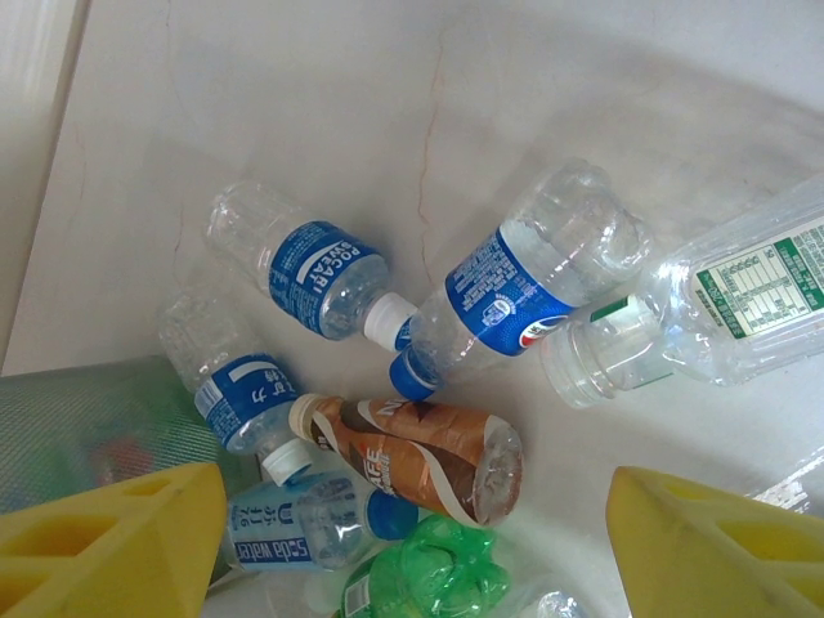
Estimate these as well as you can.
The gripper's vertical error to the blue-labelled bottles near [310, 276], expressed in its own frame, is 40 mm down.
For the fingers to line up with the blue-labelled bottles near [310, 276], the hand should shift 59 mm to the left.
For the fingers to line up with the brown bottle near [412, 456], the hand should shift 1 mm to the left.
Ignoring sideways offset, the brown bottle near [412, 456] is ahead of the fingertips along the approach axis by 135 mm.
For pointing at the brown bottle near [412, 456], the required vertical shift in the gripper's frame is down.
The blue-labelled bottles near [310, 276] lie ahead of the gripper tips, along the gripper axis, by 196 mm.
